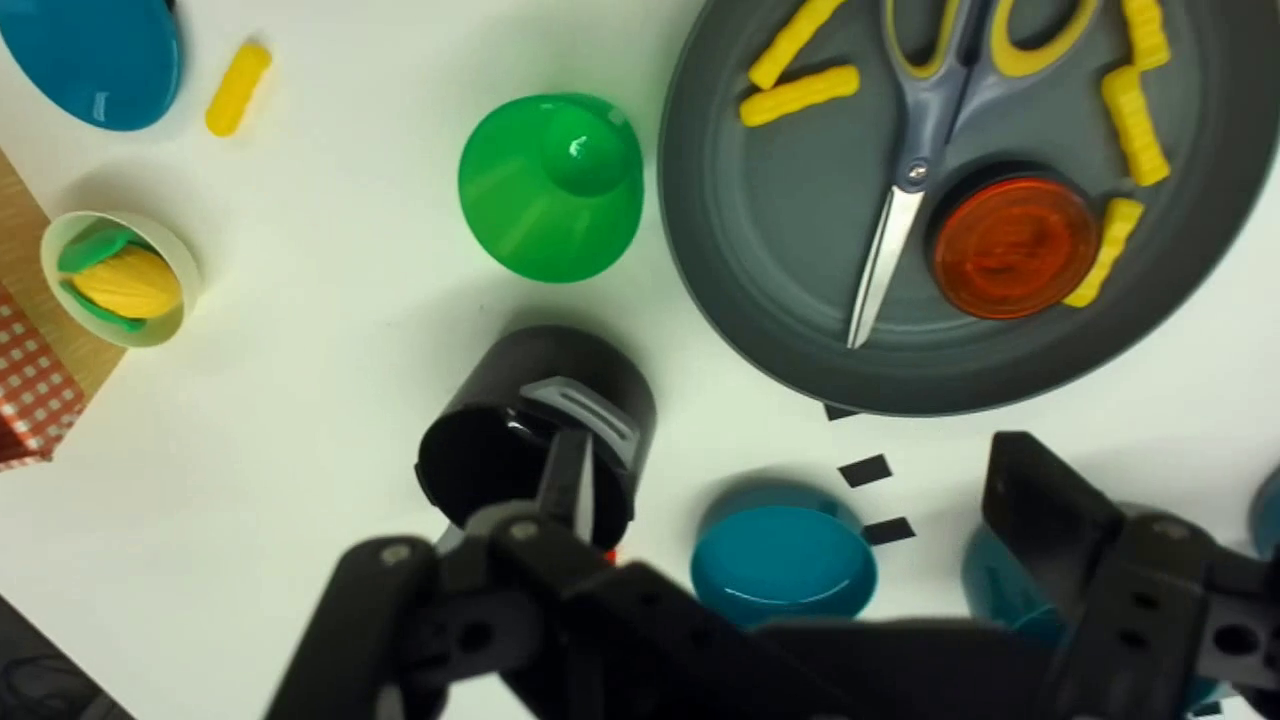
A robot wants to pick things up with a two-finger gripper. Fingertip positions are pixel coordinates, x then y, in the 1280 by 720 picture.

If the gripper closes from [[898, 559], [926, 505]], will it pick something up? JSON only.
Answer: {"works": false, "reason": "misses"}

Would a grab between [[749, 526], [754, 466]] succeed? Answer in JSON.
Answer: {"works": true}

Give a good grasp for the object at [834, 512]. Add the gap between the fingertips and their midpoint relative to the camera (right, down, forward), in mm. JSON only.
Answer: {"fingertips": [[816, 555], [843, 468]], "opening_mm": 72, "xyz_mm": [114, 94, 456]}

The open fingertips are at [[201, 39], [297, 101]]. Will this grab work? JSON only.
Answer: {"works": true}

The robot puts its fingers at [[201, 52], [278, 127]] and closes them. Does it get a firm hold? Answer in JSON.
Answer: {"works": true}

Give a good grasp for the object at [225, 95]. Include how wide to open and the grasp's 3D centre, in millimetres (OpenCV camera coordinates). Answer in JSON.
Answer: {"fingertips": [[209, 67], [271, 114]], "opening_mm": 35, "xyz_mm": [-203, -137, 369]}

